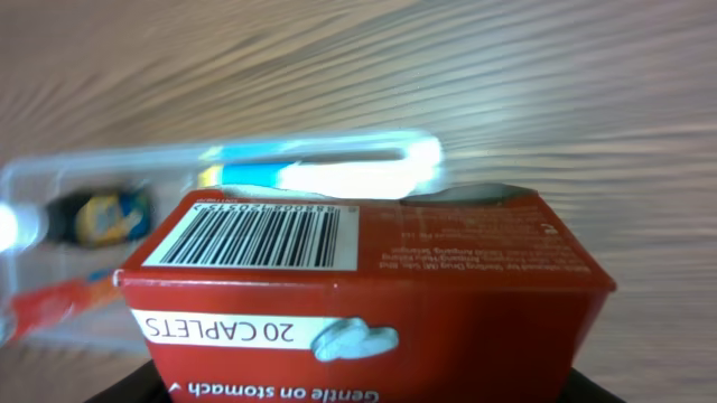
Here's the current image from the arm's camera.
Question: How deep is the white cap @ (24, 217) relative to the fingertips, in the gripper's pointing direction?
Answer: Looks like 14.9 centimetres.

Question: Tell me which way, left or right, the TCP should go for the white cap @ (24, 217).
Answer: Left, as far as I can tell.

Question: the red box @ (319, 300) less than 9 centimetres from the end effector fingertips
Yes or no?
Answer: Yes

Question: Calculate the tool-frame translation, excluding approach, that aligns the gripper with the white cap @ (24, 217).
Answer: It's 23.1 centimetres left and 4.4 centimetres down.

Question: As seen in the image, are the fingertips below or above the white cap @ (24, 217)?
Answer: The fingertips appear below the white cap @ (24, 217) in the image.

